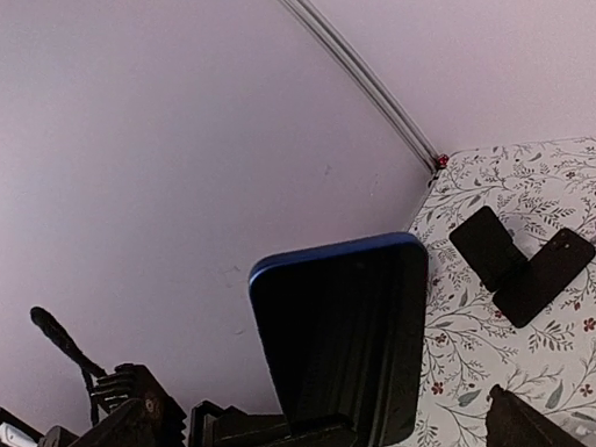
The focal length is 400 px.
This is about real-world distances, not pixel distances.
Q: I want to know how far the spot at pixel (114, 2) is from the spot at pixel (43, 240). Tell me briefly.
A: Just about 39.6cm.
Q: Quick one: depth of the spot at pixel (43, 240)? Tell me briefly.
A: Roughly 51.0cm.
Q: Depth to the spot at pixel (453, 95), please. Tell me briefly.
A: About 65.8cm.
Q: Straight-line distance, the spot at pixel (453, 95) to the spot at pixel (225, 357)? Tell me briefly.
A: About 61.7cm, straight-line.
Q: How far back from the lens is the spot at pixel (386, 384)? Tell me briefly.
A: 17.7cm, roughly.
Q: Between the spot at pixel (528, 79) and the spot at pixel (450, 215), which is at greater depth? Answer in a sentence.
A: The spot at pixel (450, 215) is further.
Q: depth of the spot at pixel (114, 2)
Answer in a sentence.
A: It's roughly 53.6cm from the lens.
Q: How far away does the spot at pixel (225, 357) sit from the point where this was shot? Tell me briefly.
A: Approximately 64.9cm.
